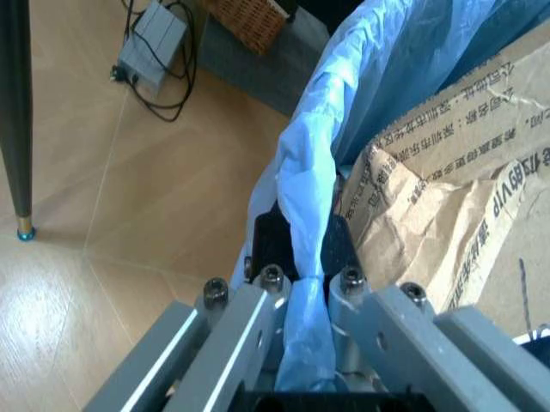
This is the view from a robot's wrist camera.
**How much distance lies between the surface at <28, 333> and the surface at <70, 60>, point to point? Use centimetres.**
58.3 cm.

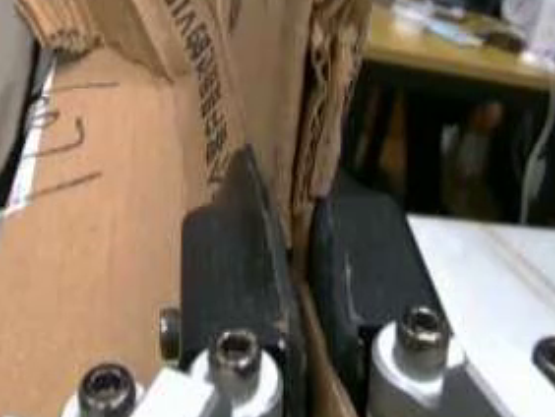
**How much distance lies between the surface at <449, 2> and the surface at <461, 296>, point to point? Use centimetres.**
158.7 cm.

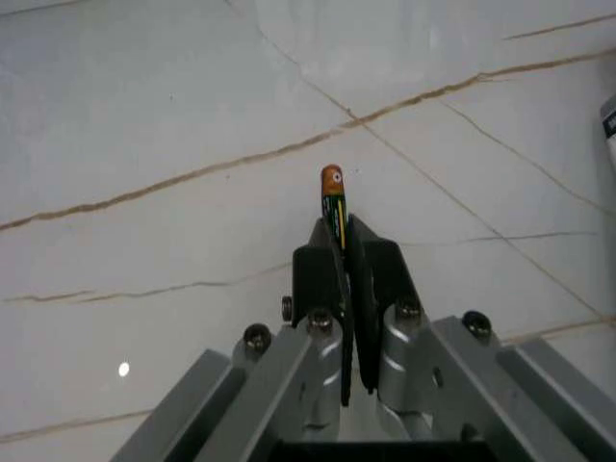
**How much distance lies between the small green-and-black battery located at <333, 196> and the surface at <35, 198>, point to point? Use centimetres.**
18.8 cm.

